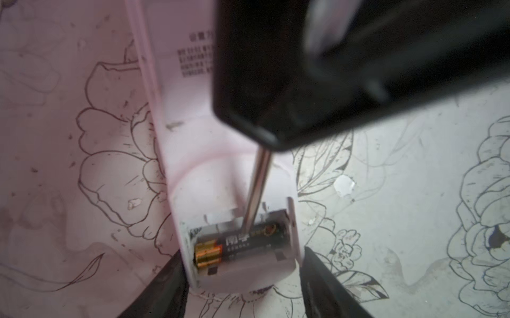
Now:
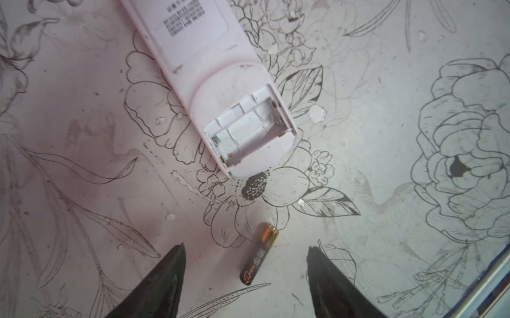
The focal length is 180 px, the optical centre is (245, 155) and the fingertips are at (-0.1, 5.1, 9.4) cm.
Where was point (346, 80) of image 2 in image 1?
[381, 143]
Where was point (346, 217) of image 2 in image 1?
[372, 302]
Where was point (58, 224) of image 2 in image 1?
out of view
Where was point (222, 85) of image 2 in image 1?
[227, 177]
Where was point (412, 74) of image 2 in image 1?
[458, 133]
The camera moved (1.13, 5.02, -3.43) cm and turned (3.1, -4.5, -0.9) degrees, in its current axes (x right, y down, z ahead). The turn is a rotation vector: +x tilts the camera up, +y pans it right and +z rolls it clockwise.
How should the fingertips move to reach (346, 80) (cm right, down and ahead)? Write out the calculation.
Same point in image 1: (381, 143)
Lens distortion: small
Corrected for the turn = (381, 143) rotated by (-3.1, 4.5, 0.9) degrees = (404, 155)
Disparity in y = 155 - 80 = 75 px
Pixels from centre = 155 - 155 = 0 px
Depth = (focal length · move down - pixels from centre · move ahead) / disparity = (180 · 5.02 - 0 · (-3.43)) / 75 = (903.6 - 0) / 75 = 903.6 / 75 = 12.0 cm
Right of the camera ≈ 6.8 cm
Down from the camera ≈ -4.7 cm
From the fingertips = (right, down, depth) - fingertips = (6.8, -4.7, 12.0) - (-0.1, 5.1, 9.4) = (6.9, -9.8, 2.6) cm
Between the fingers? no
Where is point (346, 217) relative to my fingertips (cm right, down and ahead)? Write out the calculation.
Same point in image 1: (372, 302)
Lens distortion: small
Corrected for the turn = (372, 302) rotated by (-3.1, 4.5, 0.9) degrees = (399, 332)
Disparity in y = 332 - 217 = 115 px
Pixels from centre = 332 - 155 = 177 px
Depth = (focal length · move down - pixels from centre · move ahead) / disparity = (180 · 5.02 - 177 · (-3.43)) / 115 = (903.6 - (-607.11)) / 115 = 1510.71 / 115 = 13.1 cm
Right of the camera ≈ 7.5 cm
Down from the camera ≈ 4.3 cm
From the fingertips = (right, down, depth) - fingertips = (7.5, 4.3, 13.1) - (-0.1, 5.1, 9.4) = (7.6, -0.8, 3.7) cm
Between the fingers? no
